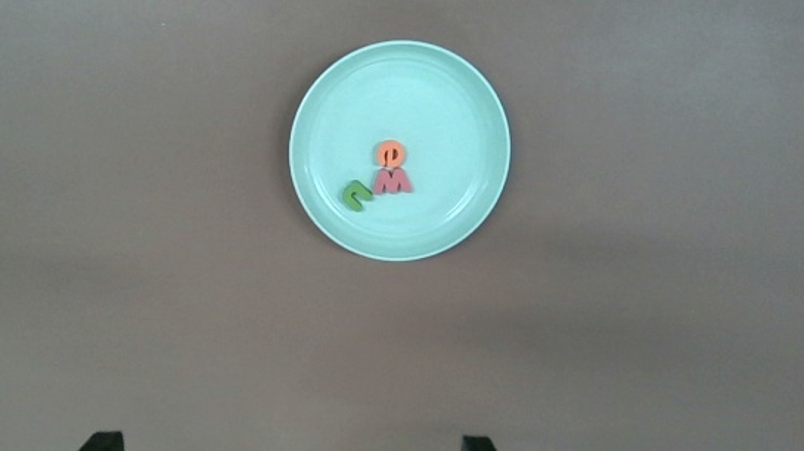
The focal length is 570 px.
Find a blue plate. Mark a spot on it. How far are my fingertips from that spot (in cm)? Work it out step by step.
Where the fingertips would meet: pixel (298, 448), depth ≈ 16.4 cm
Blue plate: pixel (415, 95), depth ≈ 51.9 cm
Ahead = object depth − fingertip depth = 51.9 − 16.4 = 35.5 cm
Right of the fingertips ≈ 8.3 cm
Down from the fingertips ≈ -19.3 cm
Total distance = √(ahead² + right² + down²) = √(35.5² + 8.3² + (-19.3)²) = 41.3 cm
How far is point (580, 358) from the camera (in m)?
0.594
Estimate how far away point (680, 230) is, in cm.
55.2
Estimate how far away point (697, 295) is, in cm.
57.1
